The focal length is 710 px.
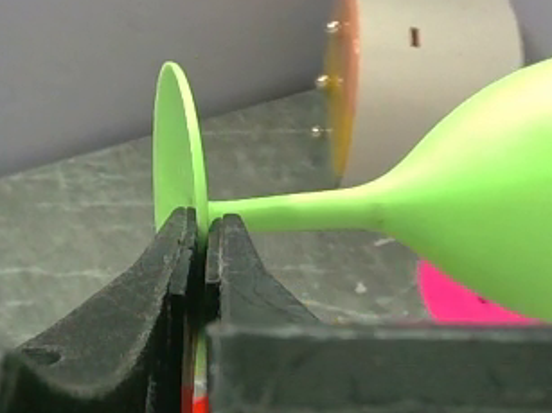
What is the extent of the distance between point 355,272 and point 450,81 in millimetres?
236

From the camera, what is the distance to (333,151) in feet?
2.60

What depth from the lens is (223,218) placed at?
0.14m

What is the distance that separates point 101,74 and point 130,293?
0.81 metres

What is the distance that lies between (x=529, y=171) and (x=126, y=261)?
0.67m

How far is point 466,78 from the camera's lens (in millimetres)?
694

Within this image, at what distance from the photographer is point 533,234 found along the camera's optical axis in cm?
17.0

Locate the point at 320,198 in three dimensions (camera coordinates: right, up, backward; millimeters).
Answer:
(11, 2, -177)

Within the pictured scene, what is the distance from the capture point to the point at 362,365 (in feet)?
0.11

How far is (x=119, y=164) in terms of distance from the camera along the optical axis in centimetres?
89.1

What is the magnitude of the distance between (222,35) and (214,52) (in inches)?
1.06

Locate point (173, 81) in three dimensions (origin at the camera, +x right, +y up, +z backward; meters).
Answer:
(-0.025, 0.030, -0.169)

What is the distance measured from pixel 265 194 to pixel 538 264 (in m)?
0.70

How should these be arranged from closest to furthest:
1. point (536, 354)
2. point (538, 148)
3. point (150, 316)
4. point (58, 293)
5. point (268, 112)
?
point (536, 354) < point (150, 316) < point (538, 148) < point (58, 293) < point (268, 112)

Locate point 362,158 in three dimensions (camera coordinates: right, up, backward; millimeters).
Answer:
(89, 50, -737)

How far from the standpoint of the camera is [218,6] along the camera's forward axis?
876mm

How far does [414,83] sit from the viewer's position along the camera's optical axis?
69.0cm

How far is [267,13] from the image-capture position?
921 mm

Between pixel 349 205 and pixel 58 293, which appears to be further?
pixel 58 293

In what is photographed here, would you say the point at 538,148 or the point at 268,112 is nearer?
the point at 538,148

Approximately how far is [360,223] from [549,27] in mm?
695

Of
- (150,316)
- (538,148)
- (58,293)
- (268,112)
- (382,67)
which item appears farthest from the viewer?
(268,112)

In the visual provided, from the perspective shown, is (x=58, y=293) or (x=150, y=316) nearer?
(x=150, y=316)
